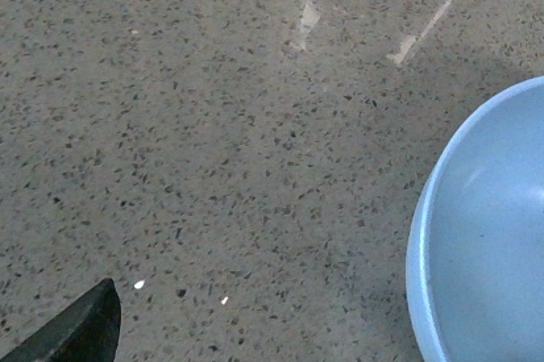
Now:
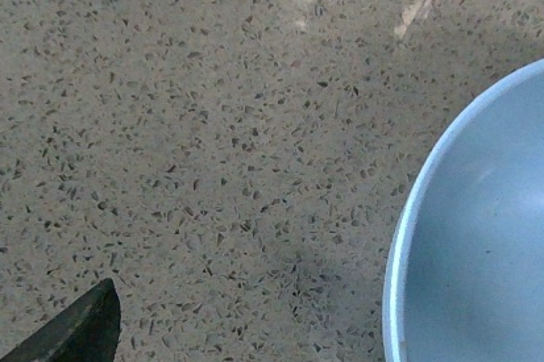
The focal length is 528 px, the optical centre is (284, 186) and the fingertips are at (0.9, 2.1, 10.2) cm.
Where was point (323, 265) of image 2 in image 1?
[349, 243]
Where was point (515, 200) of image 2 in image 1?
[504, 195]
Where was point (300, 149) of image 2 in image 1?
[330, 149]
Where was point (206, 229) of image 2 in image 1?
[254, 211]
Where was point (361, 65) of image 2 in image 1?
[379, 83]
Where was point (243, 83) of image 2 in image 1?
[283, 94]
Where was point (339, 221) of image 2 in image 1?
[362, 208]
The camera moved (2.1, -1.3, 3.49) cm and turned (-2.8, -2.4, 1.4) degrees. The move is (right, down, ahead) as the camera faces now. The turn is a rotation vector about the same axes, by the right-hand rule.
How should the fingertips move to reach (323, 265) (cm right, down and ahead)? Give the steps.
Same point in image 1: (349, 243)
Lens distortion: small
Without the rotation = (349, 243) rotated by (2.8, 2.4, -1.4) degrees = (372, 215)
Shift in y = 215 - 265 = -50 px
Pixels from centre = 215 - 186 = 29 px
Depth = (focal length * move down - pixels from centre * move ahead) / shift = (528 * (-1.3) - 29 * 3.49) / (-50) = (-686.4 - 101.21) / (-50) = -787.61 / (-50) = 15.8 cm
Right of the camera = (x - centre x) * depth / focal length = (323 - 284) * 15.8 / 528 = 1.2 cm
Down from the camera = (y - centre y) * depth / focal length = (265 - 186) * 15.8 / 528 = 2.4 cm
From the fingertips = (right, down, depth) - fingertips = (1.2, 2.4, 15.8) - (0.9, 2.1, 10.2) = (0.3, 0.3, 5.6) cm
Between the fingers? no
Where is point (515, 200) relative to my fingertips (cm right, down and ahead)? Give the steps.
Same point in image 1: (504, 195)
Lens distortion: small
Without the rotation = (504, 195) rotated by (2.8, 2.4, -1.4) degrees = (530, 163)
Shift in y = 163 - 200 = -37 px
Pixels from centre = 163 - 186 = -23 px
Depth = (focal length * move down - pixels from centre * move ahead) / shift = (528 * (-1.3) - (-23) * 3.49) / (-37) = (-686.4 - (-80.27)) / (-37) = -606.13 / (-37) = 16.4 cm
Right of the camera = (x - centre x) * depth / focal length = (515 - 284) * 16.4 / 528 = 7.2 cm
Down from the camera = (y - centre y) * depth / focal length = (200 - 186) * 16.4 / 528 = 0.4 cm
From the fingertips = (right, down, depth) - fingertips = (7.2, 0.4, 16.4) - (0.9, 2.1, 10.2) = (6.3, -1.7, 6.2) cm
Between the fingers? no
